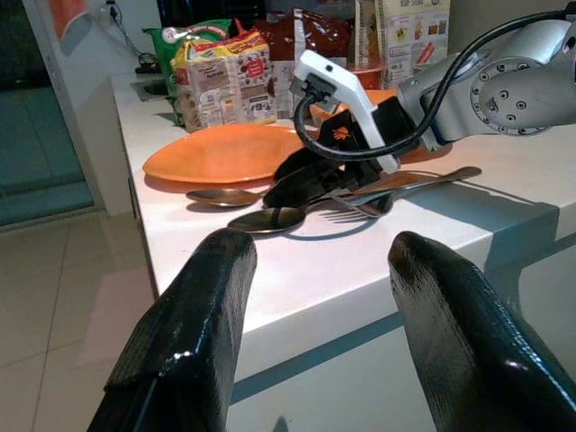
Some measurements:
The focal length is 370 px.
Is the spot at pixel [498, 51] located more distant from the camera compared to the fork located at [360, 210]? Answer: Nope.
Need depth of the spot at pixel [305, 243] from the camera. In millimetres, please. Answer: About 287 millimetres.
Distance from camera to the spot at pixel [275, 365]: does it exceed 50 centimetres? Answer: Nope.
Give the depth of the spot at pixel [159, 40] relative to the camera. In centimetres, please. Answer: About 60.5 centimetres.
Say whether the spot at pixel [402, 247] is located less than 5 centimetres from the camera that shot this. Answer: Nope.
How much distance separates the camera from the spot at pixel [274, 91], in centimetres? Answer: About 62.6 centimetres.
